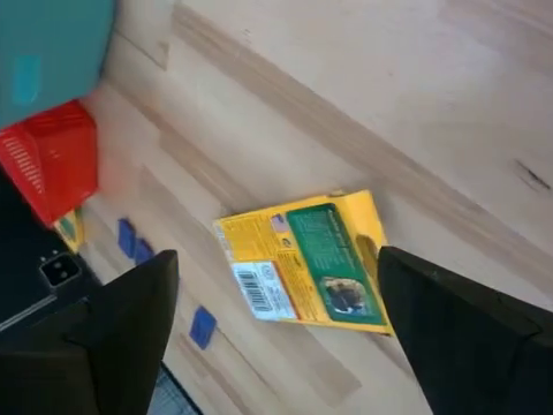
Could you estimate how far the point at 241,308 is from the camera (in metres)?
0.267

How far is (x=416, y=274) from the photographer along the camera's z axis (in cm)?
9.3

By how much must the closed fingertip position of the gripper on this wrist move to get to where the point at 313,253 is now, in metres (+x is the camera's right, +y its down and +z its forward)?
(0.015, 0.004, 0.072)

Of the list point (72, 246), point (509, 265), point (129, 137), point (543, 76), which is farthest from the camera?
point (72, 246)

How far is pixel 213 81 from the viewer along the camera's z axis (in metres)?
0.197

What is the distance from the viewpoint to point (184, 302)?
0.331 metres

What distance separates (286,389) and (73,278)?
0.361m

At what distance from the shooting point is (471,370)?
7.5 cm

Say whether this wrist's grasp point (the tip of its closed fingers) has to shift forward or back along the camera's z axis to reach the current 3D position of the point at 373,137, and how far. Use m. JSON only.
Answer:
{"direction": "forward", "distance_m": 0.040}

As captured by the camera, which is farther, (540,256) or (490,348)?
(540,256)

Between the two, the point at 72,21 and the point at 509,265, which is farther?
the point at 72,21

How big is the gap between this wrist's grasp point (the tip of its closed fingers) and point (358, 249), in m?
0.062

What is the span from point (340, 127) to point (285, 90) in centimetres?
3.1

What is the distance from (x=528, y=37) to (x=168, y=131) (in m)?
0.195

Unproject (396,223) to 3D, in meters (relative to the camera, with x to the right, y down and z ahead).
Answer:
(0.049, 0.006, 0.158)

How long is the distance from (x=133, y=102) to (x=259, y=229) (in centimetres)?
13.9

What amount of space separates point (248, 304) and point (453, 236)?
0.505ft

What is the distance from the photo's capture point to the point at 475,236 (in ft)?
0.455

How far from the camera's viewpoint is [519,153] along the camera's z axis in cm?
12.0

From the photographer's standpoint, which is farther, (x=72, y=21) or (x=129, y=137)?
(x=129, y=137)

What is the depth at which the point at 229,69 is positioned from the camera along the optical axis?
7.33 inches

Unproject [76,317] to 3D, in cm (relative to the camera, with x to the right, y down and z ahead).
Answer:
(-3.6, 2.0, 6.4)

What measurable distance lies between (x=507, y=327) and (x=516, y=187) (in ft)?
0.237

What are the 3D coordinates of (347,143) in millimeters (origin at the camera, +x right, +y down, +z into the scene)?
(29, -27, 159)

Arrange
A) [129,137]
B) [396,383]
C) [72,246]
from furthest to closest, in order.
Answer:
[72,246]
[129,137]
[396,383]

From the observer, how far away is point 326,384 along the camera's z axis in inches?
9.16

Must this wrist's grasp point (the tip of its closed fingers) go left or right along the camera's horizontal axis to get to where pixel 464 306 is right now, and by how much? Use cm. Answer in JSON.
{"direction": "right", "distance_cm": 3.4}
